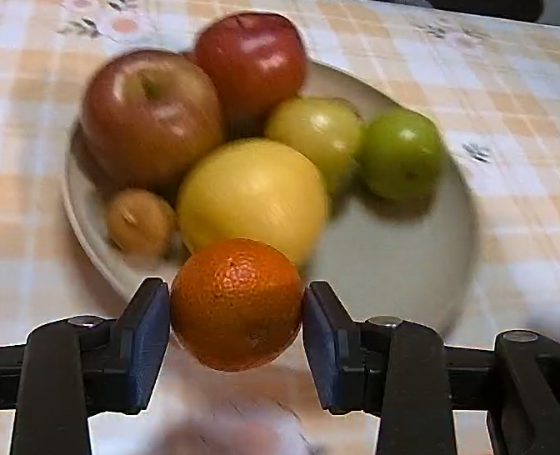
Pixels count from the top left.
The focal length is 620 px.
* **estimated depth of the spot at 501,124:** 0.407m.
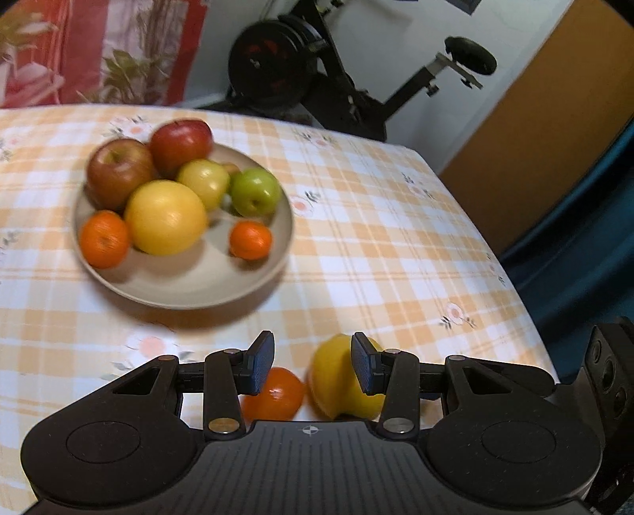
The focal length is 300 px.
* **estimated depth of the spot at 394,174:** 0.461m.
